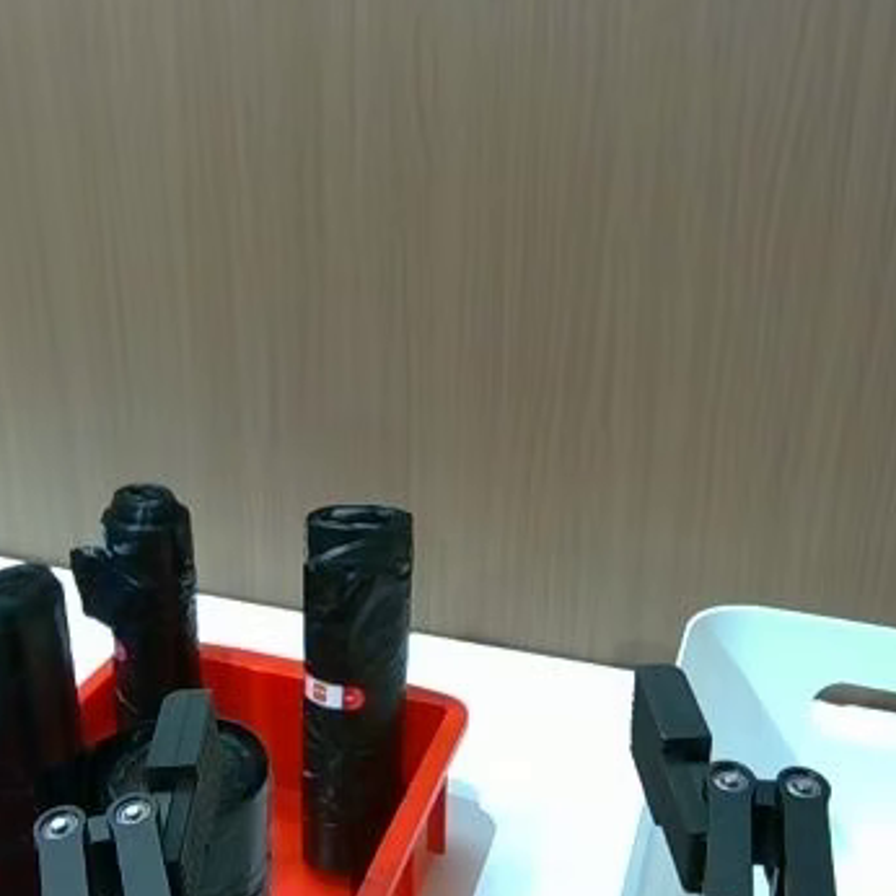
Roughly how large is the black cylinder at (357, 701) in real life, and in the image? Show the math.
Actual size ~ 16.3 cm
Endpoints: (357, 506), (357, 876)
Size in the image = 876 - 506 = 370 px
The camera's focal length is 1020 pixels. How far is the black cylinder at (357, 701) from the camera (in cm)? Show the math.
Depth = focal length * actual size / size in the image = 1020 * 16.3 / 370 = 44.9 cm
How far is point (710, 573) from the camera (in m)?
0.583
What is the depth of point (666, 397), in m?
0.560
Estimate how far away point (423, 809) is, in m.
0.396
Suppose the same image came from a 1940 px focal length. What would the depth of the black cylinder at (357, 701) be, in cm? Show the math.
Depth = focal length * actual size / size in the image = 1940 * 16.3 / 370 = 85.5 cm
